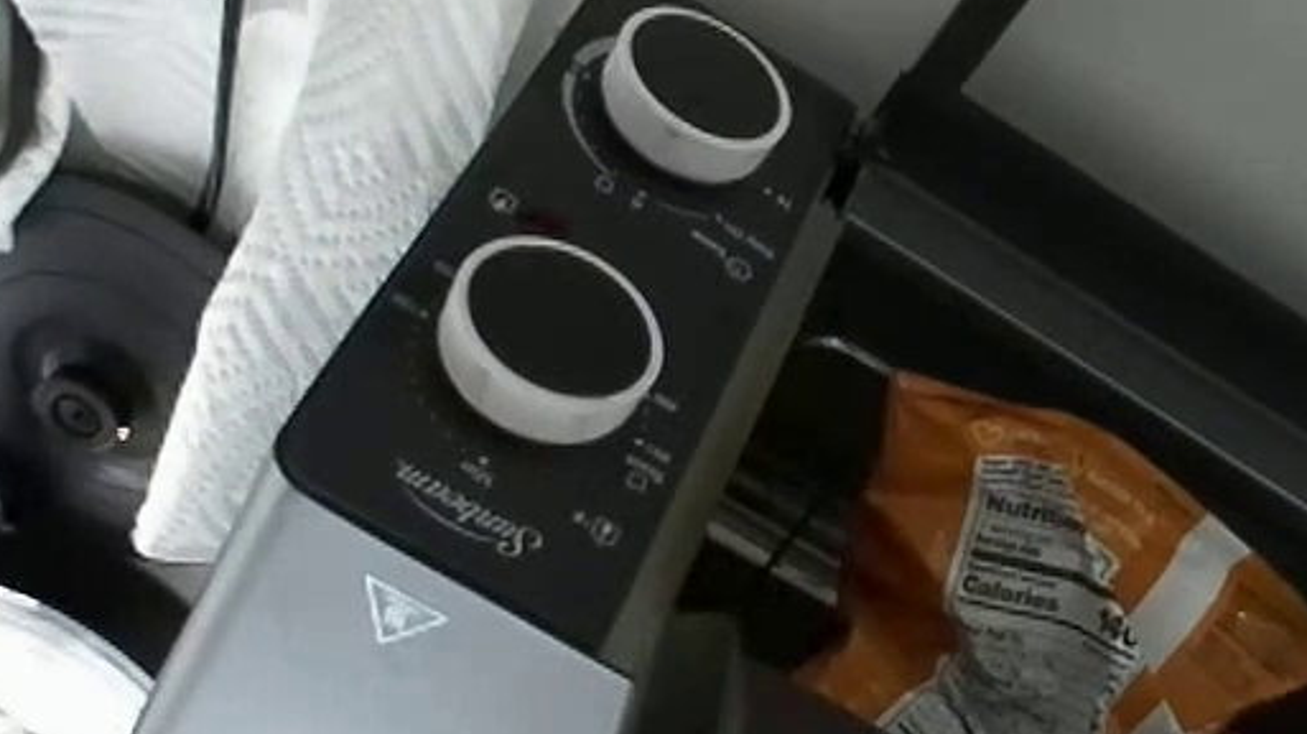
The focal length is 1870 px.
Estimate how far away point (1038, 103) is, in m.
0.448
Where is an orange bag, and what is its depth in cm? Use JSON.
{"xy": [1076, 625], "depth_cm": 41.8}
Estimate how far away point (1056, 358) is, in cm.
47.4
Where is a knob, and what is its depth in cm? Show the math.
Pixel: (543, 324)
Endpoints: (451, 283), (644, 399)
Span in the image = sqrt((644 - 451)^2 + (399 - 283)^2) = 225 px
Real span: about 4.2 cm
Distance from the camera = focal length * real span / span in the image = 1870 * 4.2 / 225 = 34.9 cm
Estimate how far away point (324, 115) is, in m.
0.432
